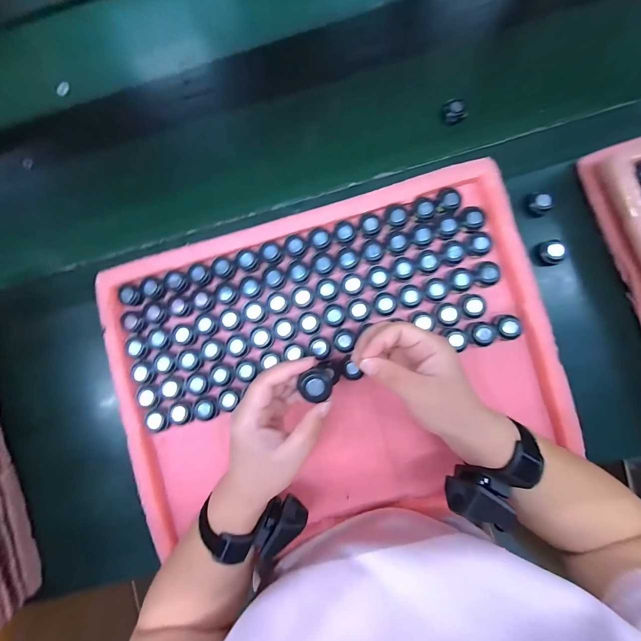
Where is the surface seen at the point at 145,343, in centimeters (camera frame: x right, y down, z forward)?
(-21.4, 2.8, 34.5)

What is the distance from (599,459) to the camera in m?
0.435

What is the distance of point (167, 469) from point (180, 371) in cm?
12.4

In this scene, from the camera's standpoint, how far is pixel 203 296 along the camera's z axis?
0.340m

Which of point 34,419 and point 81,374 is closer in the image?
point 34,419

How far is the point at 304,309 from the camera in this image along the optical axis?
34.0cm

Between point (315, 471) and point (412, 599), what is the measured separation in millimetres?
150

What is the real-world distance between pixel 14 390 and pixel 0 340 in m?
0.073

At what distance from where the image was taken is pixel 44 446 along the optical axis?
1.359 feet

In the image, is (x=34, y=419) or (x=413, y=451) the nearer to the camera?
(x=413, y=451)

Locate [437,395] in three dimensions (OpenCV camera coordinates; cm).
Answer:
(9.3, 6.0, 22.5)

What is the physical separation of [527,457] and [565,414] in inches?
4.65

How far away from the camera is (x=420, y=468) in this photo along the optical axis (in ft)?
1.056

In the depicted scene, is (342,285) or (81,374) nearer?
(342,285)

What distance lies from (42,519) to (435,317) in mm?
611

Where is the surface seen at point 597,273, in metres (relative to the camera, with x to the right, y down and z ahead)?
(0.344, -0.059, 0.351)

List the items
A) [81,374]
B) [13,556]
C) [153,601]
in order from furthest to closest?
[81,374], [13,556], [153,601]

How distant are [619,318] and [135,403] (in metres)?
0.600

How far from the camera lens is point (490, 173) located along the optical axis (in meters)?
0.326

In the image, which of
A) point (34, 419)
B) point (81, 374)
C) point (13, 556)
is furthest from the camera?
point (81, 374)

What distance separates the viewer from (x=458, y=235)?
0.334 meters

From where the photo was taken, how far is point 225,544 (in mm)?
252

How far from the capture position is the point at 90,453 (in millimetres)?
471
